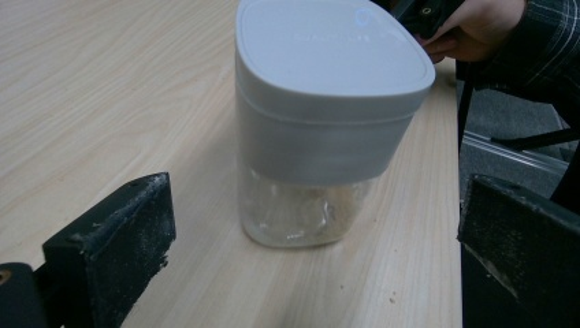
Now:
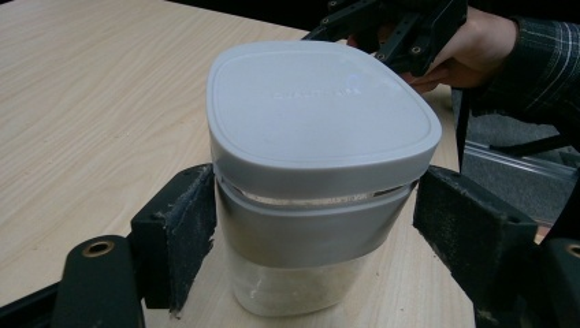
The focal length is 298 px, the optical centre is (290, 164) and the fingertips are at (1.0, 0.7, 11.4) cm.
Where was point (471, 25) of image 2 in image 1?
out of view
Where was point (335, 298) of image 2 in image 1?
[335, 234]
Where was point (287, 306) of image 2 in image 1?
[291, 237]
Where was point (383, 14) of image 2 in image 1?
out of view
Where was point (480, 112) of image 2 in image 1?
[483, 86]
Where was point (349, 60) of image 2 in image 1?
[363, 11]
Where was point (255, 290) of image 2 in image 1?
[262, 217]
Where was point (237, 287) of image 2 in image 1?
[246, 215]
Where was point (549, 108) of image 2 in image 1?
[549, 83]
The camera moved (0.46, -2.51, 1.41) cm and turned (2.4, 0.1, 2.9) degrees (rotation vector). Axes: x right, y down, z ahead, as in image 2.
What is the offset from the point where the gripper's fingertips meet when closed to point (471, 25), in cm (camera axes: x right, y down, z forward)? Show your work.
In image 1: out of view, so can't triangulate
Depth ≈ 22.1 cm
Right of the camera ≈ 13.6 cm
Down from the camera ≈ -10.4 cm
Offset = (right, down, depth) − fingertips = (13.6, -10.4, 22.1) − (1.0, 0.7, 11.4) = (12.6, -11.1, 10.7) cm
Would the fingertips close on that exact spot? no
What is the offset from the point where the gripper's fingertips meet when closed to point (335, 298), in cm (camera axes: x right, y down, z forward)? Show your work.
In image 1: (335, 234)
Lens distortion: small
Without the rotation = (335, 234) rotated by (-2.4, -0.1, -2.9) degrees = (339, 245)
Shift in y = 245 − 298 = -53 px
Pixels from centre = 245 − 164 = 81 px
Depth = (focal length × move down − pixels from centre × move ahead) / shift = (298 × (-2.51) − 81 × 1.41) / (-53) = (-747.98 − 114.21) / (-53) = -862.19 / (-53) = 16.3 cm
Right of the camera = (x − centre x) × depth / focal length = (335 − 290) × 16.3 / 298 = 2.5 cm
Down from the camera = (y − centre y) × depth / focal length = (298 − 164) × 16.3 / 298 = 7.3 cm
Offset = (right, down, depth) − fingertips = (2.5, 7.3, 16.3) − (1.0, 0.7, 11.4) = (1.5, 6.6, 4.9) cm
Would the fingertips close on that exact spot? no
